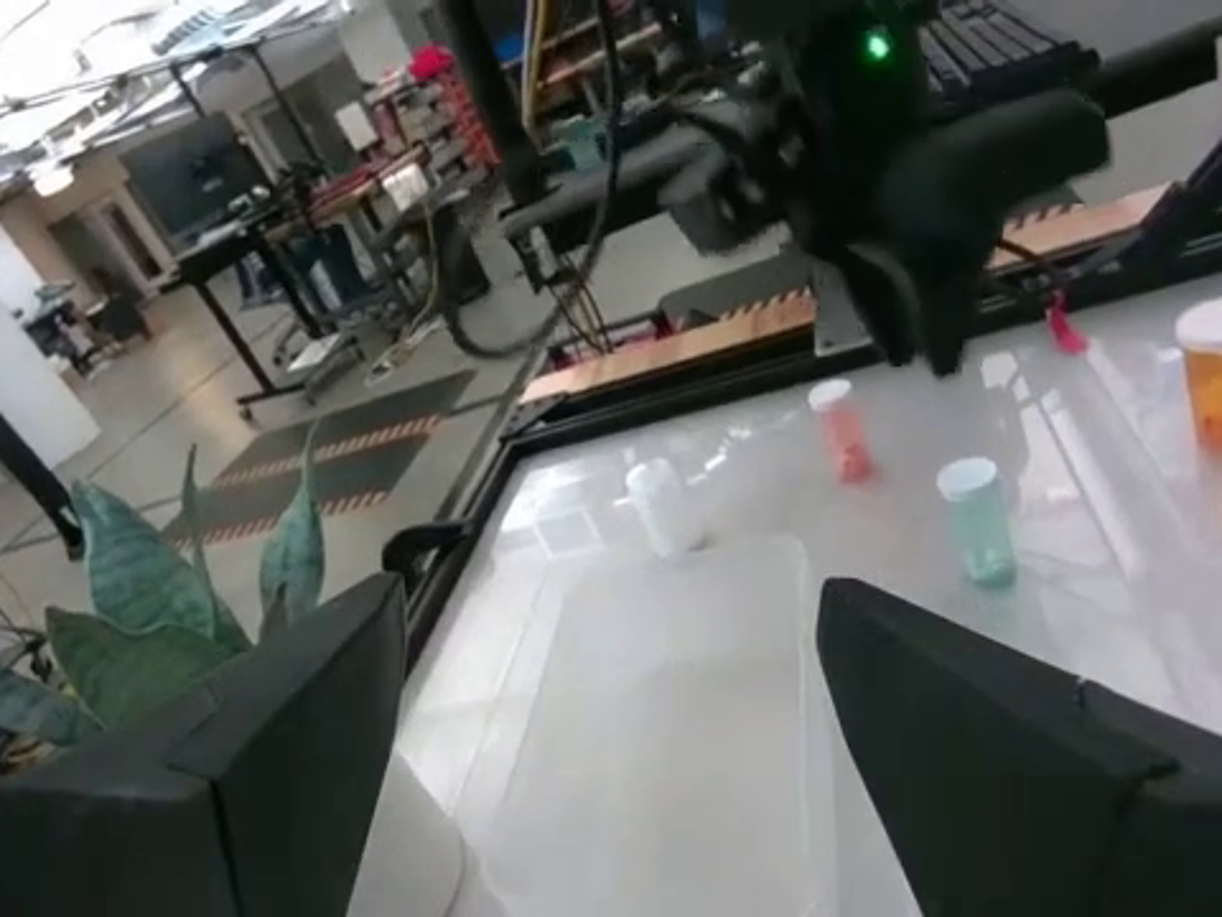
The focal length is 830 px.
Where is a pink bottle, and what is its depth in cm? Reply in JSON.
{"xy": [831, 403], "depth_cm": 50.1}
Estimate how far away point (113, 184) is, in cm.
471.7
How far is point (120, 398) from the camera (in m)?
4.805
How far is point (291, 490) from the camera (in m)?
3.339
